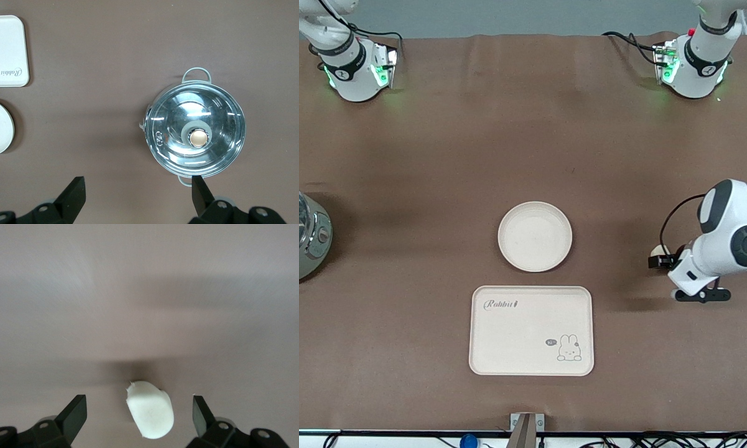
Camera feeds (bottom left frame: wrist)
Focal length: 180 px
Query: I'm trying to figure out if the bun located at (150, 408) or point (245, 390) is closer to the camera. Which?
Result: The bun located at (150, 408) is closer to the camera.
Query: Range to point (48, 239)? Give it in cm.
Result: It's 16.2 centimeters away.
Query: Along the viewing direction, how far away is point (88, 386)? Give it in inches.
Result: Point (88, 386) sits about 8.2 inches away.
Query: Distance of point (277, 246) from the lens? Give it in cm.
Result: I'd estimate 17.2 centimeters.
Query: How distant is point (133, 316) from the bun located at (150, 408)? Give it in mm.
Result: Best guess: 96 millimeters.
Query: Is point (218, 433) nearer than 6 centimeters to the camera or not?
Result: nope
